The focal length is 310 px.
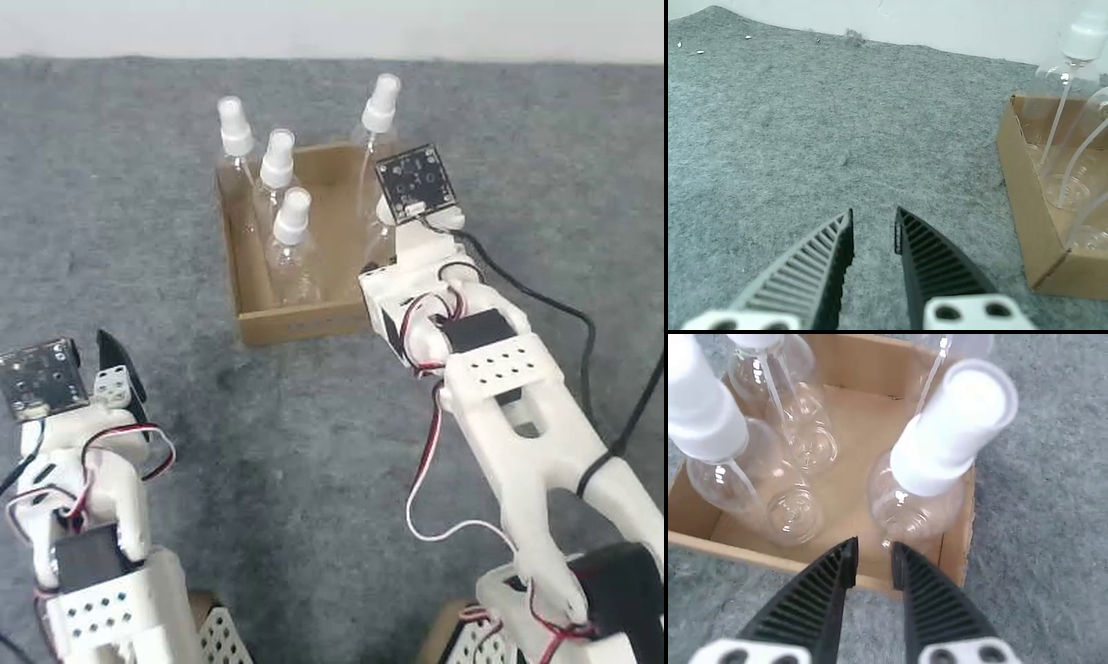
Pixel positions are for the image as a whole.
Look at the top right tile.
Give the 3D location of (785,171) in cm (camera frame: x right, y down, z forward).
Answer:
(-10.4, 0.2, 31.7)

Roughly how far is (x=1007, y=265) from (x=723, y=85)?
1.320 feet

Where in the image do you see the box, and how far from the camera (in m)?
(1024, 200), 0.260 m

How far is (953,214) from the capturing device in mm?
285

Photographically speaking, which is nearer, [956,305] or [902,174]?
[956,305]

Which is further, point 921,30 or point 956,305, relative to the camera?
point 921,30

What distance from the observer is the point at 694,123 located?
36.6 centimetres

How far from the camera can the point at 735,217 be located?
0.925 ft

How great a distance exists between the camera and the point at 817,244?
10.5 cm

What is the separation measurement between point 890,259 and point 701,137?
25.6 centimetres

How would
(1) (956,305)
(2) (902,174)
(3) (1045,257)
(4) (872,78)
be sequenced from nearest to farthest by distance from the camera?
(1) (956,305) → (3) (1045,257) → (2) (902,174) → (4) (872,78)

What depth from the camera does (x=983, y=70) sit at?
0.453 meters

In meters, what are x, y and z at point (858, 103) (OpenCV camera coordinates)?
(-0.037, -0.084, 0.394)

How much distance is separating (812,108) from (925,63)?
188mm

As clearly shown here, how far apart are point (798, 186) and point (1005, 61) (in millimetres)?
358

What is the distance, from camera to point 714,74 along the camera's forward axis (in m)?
0.432

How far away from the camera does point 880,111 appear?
0.386 meters

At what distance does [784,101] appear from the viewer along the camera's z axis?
39.3 cm
